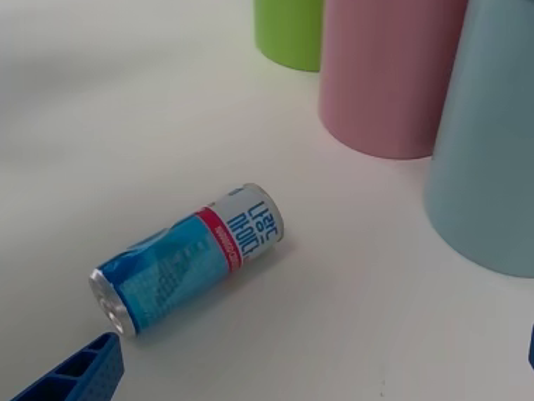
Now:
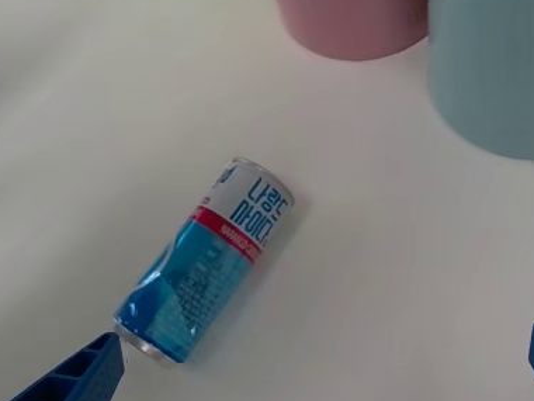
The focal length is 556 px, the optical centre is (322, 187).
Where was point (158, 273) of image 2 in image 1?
[149, 244]
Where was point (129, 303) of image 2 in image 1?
[115, 260]
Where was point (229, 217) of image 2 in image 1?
[226, 221]
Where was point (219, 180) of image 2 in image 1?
[228, 194]
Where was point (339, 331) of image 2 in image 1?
[285, 355]
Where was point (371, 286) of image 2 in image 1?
[325, 327]
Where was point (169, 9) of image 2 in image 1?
[228, 73]
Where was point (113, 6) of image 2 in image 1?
[183, 58]
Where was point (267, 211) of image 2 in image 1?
[258, 231]
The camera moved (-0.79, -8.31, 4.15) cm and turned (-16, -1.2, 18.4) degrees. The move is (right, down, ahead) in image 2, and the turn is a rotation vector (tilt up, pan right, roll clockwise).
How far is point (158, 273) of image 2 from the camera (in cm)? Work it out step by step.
In image 1: (149, 244)
Lens distortion: small
With the camera's turn undone = (149, 244) rotated by (16, 1.2, -18.4) degrees = (164, 140)
Disparity in y = 140 − 273 = -133 px
Pixels from centre = 140 − 187 = -47 px
Depth = (focal length × move down − pixels from centre × move ahead) / disparity = (556 × (-8.31) − (-47) × 4.15) / (-133) = (-4620.36 − (-195.05)) / (-133) = -4425.31 / (-133) = 33.3 cm
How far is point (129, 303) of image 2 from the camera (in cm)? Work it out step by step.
In image 1: (115, 260)
Lens distortion: small
With the camera's turn undone = (115, 260) rotated by (16, 1.2, -18.4) degrees = (139, 165)
Disparity in y = 165 − 303 = -138 px
Pixels from centre = 165 − 187 = -22 px
Depth = (focal length × move down − pixels from centre × move ahead) / disparity = (556 × (-8.31) − (-22) × 4.15) / (-138) = (-4620.36 − (-91.3)) / (-138) = -4529.06 / (-138) = 32.8 cm
